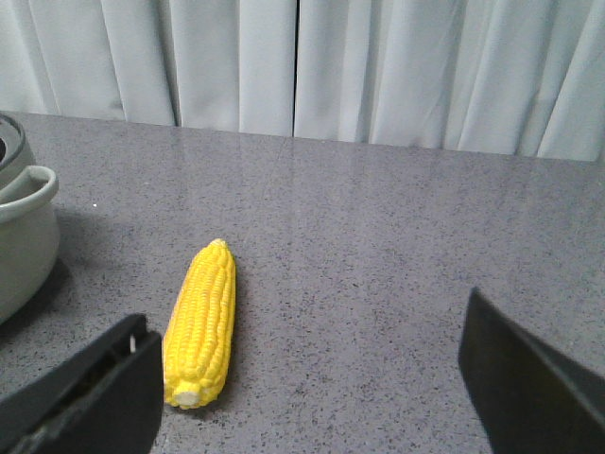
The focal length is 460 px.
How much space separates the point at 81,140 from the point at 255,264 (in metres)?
0.404

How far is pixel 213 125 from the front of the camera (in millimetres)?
780

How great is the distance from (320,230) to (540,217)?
281 millimetres

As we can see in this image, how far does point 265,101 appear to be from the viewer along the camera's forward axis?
0.743 metres

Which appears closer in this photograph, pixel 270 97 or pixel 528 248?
pixel 528 248

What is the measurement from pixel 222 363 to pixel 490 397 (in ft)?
0.837

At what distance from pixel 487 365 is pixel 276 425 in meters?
0.261

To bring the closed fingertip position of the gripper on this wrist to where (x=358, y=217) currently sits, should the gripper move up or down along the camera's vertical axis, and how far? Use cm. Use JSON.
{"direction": "up", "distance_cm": 3.1}

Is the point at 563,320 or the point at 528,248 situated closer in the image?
the point at 563,320

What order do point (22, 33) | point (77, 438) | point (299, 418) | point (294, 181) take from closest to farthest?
1. point (77, 438)
2. point (299, 418)
3. point (294, 181)
4. point (22, 33)

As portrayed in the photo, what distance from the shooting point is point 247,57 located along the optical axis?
71.1 centimetres

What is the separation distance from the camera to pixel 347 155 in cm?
71.7

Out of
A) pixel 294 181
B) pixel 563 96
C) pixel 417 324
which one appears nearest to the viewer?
pixel 417 324

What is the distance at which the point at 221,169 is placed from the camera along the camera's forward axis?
655mm

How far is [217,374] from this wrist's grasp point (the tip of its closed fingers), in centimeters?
22.6

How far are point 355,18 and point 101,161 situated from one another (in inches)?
16.24

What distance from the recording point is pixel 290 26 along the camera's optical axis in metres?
0.680

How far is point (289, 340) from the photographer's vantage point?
394 mm

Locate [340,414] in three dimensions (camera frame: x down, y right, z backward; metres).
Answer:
(0.143, 0.030, -0.338)

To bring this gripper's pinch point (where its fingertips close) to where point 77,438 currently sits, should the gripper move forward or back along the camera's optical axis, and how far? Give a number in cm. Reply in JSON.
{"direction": "back", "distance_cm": 3.8}

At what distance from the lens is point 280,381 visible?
0.360 metres

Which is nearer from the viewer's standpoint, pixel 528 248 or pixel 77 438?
pixel 77 438

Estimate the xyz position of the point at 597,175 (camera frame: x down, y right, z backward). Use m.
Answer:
(-0.060, 0.443, -0.697)

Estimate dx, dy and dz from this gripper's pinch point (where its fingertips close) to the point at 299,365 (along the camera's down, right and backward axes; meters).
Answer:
(0.088, -0.003, -0.257)

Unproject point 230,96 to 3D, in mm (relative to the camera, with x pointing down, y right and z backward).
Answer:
(-193, -112, -751)

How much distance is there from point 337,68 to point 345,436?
540 millimetres

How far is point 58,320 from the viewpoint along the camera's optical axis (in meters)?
0.403
